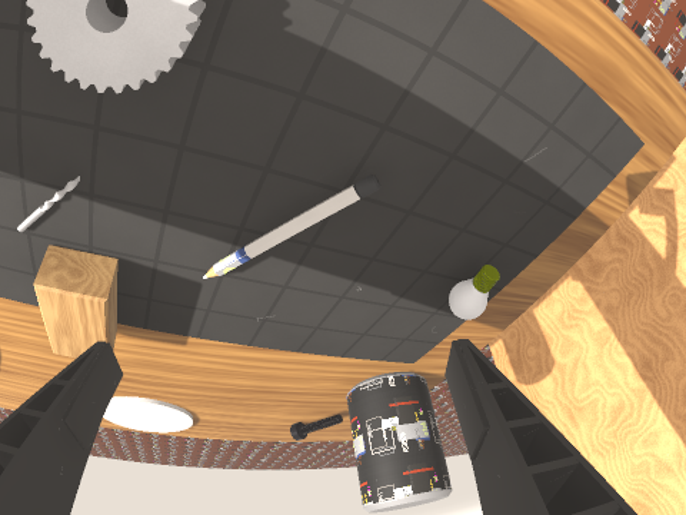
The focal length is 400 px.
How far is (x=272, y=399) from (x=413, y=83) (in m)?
0.292

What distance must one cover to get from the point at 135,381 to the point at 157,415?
7.5 centimetres

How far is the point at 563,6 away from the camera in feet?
0.372

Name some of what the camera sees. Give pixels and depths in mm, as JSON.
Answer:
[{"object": "can", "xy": [396, 442], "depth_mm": 282}, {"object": "block", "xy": [77, 299], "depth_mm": 155}, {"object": "bulb", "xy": [473, 293], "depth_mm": 218}, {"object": "coaster", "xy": [147, 415], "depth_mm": 335}, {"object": "gear", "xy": [109, 47], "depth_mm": 90}, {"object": "bolt", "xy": [302, 428], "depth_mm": 387}]

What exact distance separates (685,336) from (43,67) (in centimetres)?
62.3

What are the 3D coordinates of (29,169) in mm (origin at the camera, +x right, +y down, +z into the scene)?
(-132, -37, 129)

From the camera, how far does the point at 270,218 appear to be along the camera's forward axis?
0.175m

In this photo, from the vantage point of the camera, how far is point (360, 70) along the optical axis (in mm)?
129

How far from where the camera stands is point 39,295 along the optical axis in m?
0.149

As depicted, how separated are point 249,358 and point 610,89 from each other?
10.73 inches

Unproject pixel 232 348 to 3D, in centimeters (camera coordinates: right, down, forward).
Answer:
(-7.5, 6.2, 25.9)

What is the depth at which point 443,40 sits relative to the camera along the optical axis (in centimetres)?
12.3

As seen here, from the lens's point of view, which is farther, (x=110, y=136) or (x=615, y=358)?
(x=615, y=358)

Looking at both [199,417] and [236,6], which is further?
[199,417]

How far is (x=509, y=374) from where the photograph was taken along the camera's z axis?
657mm

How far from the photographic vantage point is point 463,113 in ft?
0.483

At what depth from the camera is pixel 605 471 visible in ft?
1.407
